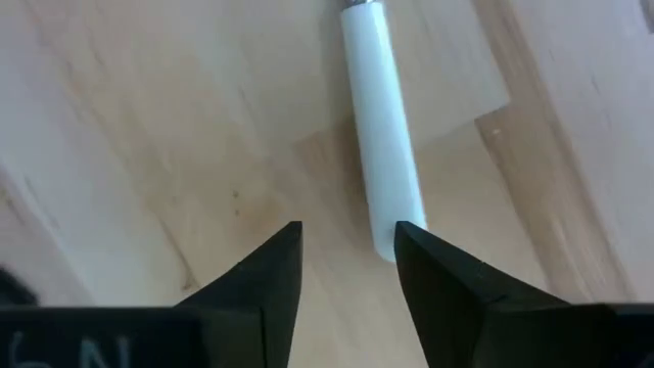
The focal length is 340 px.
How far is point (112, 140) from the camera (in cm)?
12.4
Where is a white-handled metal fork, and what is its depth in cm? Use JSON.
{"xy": [380, 133], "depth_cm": 10.5}
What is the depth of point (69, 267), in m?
0.137
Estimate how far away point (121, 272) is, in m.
0.135
